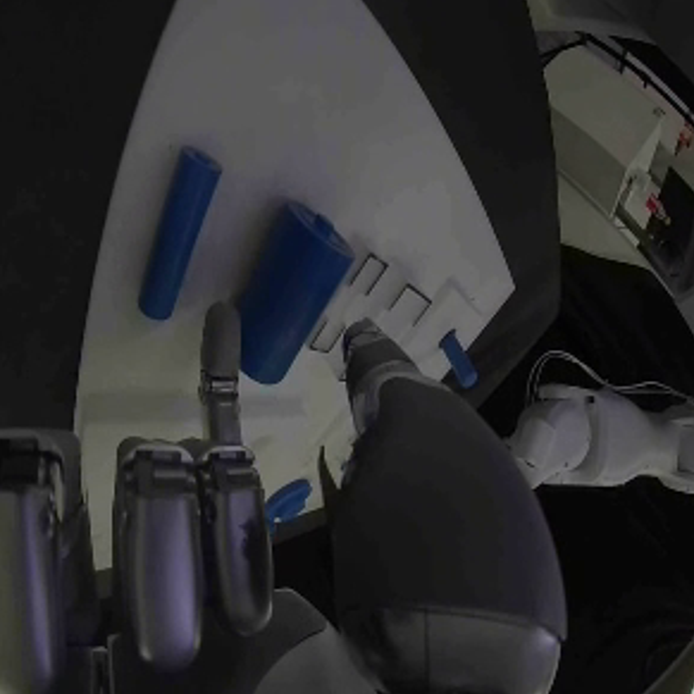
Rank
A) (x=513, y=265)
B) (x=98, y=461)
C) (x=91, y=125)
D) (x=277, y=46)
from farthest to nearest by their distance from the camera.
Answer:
(x=513, y=265)
(x=98, y=461)
(x=277, y=46)
(x=91, y=125)

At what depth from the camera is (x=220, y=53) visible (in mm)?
81

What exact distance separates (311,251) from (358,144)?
1.98 inches

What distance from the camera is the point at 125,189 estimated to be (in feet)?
0.277

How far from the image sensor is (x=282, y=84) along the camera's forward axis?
99 millimetres

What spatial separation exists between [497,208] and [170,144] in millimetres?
225

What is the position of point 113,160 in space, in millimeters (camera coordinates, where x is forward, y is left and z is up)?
(79, 71, 52)

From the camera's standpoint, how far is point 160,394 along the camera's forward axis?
144 mm

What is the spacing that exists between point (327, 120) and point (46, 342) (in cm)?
13.5

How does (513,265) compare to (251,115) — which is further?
(513,265)

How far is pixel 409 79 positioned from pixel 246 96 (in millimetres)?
73

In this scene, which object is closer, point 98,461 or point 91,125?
point 91,125

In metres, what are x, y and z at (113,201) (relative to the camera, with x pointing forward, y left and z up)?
(0.084, 0.074, 0.042)

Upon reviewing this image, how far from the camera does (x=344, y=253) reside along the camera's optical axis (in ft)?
0.394

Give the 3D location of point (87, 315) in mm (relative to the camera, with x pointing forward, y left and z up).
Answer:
(98, 100, 14)

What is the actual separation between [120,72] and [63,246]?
0.052 metres

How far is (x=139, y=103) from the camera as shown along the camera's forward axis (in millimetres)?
74

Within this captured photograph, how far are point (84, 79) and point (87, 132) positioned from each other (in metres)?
0.014

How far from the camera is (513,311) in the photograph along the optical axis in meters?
0.411

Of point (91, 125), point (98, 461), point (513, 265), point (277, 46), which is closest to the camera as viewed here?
point (91, 125)

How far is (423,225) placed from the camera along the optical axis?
0.628ft

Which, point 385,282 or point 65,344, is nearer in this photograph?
point 65,344

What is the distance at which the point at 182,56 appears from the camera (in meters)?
0.074
